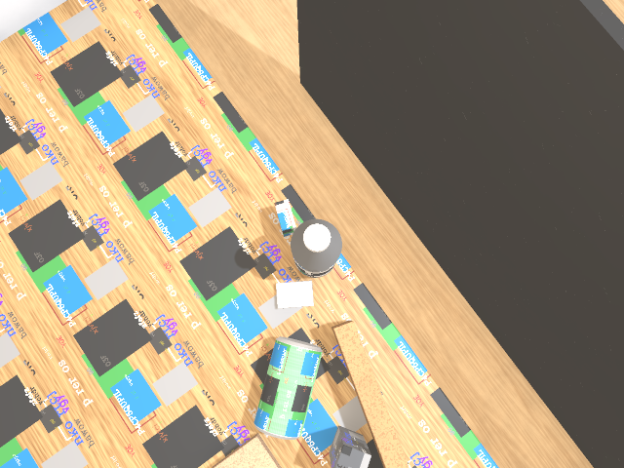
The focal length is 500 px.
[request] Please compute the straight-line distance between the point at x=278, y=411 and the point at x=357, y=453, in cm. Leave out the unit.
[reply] 11.2
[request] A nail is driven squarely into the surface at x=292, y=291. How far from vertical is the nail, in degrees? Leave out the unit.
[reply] 0
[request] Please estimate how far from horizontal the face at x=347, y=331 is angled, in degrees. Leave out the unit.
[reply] 1
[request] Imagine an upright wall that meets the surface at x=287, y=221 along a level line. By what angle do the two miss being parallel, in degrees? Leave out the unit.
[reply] 90
